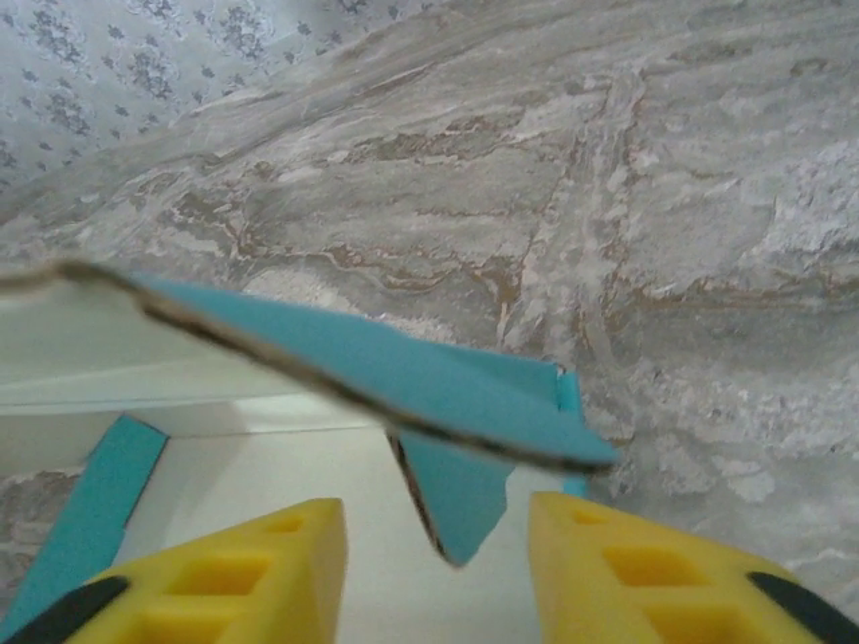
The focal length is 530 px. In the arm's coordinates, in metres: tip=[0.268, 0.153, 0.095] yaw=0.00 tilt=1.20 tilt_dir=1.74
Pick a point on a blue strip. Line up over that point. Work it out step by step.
Blue strip: pixel (85, 540)
Where the gripper would land: (548, 616)
Gap right in the picture ≈ -0.177 m
Gap up in the picture ≈ 0.039 m
Picture right, in the arm's axes = (cos(yaw), sin(yaw)) = (cos(0.00), sin(0.00)) = (1.000, 0.000)
Picture up, in the arm's axes = (-sin(yaw), cos(yaw)) = (0.000, 1.000)
Move = gap right * picture right + gap up * picture up = -0.177 * (1.000, 0.000) + 0.039 * (0.000, 1.000) = (-0.177, 0.039) m
New position = tip + move = (0.268, 0.153) + (-0.177, 0.039) = (0.091, 0.192) m
Length of the move = sqrt((-0.177)^2 + 0.039^2) = 0.181 m
Lined up already (within 0.02 m)? 0.181 >= 0.02, so no
